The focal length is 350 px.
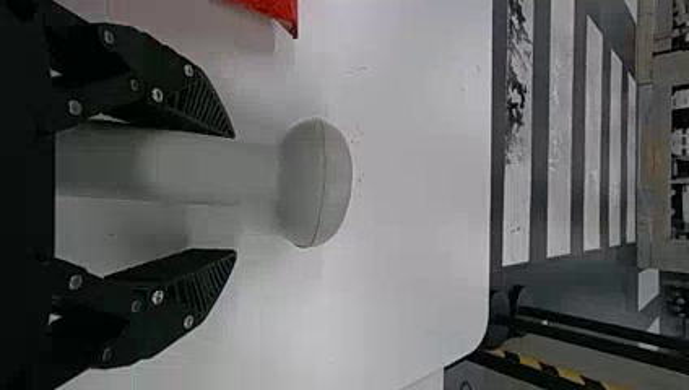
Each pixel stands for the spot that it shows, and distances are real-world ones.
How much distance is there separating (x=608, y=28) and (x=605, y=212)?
2.027 metres

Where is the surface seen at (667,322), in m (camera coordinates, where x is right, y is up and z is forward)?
(6.322, -2.579, 6.996)

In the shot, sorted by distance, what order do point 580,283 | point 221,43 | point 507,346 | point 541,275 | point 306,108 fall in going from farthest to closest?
point 580,283
point 541,275
point 507,346
point 306,108
point 221,43

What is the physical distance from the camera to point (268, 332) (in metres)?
0.229

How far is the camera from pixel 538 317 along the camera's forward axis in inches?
85.56

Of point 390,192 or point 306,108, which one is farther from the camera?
point 390,192

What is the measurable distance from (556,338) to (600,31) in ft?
11.371

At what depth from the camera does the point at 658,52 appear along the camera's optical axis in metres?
5.027

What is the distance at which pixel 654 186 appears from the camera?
5.361m

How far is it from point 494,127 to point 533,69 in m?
0.763

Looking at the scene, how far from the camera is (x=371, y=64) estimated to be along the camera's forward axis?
0.288m

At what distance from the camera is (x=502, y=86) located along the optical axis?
2.124 m

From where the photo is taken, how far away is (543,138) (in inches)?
100.55

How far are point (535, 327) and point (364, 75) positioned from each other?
1.971 m

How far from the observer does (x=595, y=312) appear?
11.576ft

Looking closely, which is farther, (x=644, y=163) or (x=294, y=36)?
(x=644, y=163)

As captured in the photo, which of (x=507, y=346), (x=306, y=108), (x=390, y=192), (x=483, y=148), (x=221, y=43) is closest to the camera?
(x=221, y=43)

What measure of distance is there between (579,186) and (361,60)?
3.504 m

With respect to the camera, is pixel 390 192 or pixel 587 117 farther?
pixel 587 117

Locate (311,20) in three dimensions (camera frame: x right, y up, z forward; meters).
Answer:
(-0.027, 0.122, 0.248)

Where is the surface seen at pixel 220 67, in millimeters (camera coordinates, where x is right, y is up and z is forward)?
(-76, 74, 205)

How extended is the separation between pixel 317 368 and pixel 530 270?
8.279 ft

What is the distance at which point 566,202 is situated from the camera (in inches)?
114.32
